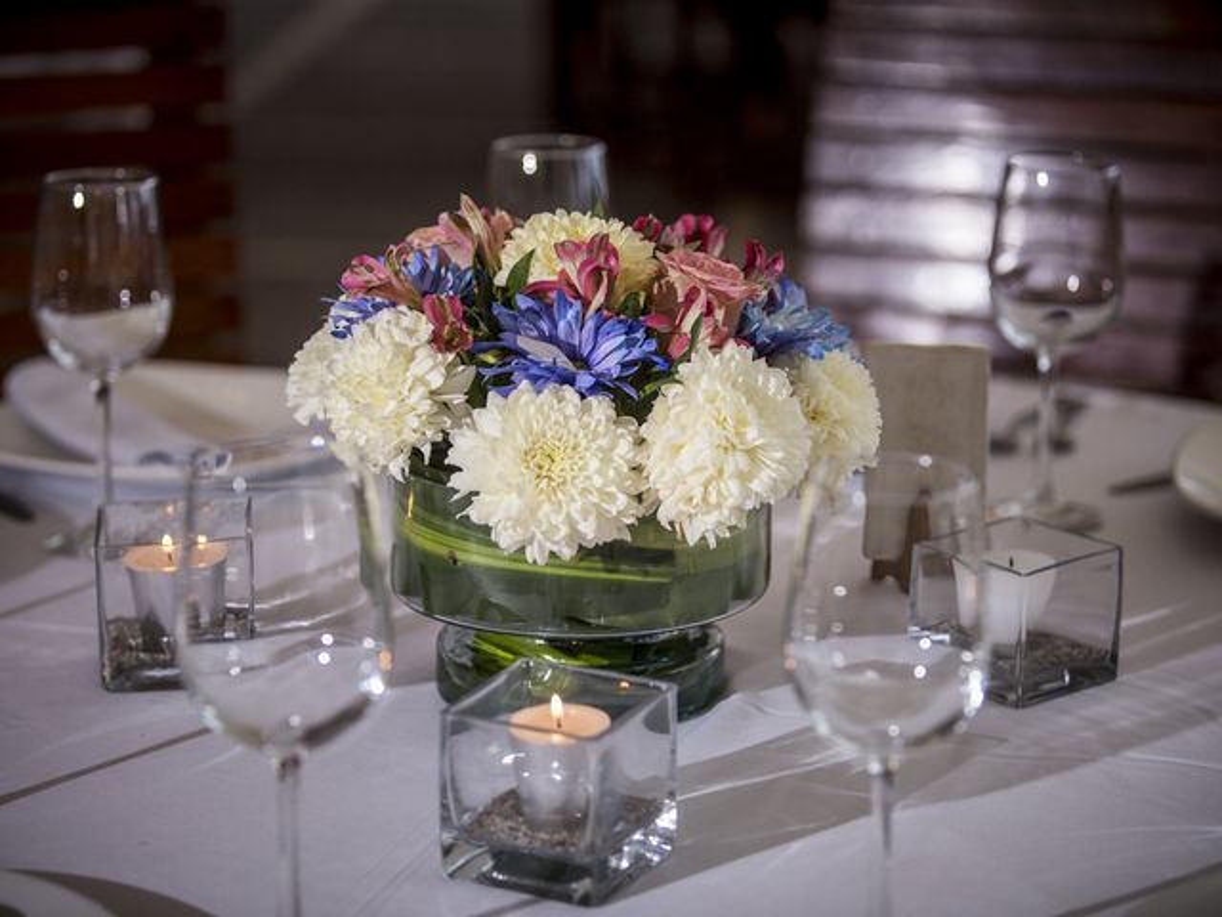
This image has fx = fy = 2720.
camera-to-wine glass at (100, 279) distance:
1.431 meters
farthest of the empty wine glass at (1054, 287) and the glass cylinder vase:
The empty wine glass
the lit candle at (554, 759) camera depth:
1.080 meters
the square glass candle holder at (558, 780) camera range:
1.086 meters
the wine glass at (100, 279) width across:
0.073 meters
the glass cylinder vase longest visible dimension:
0.160 meters
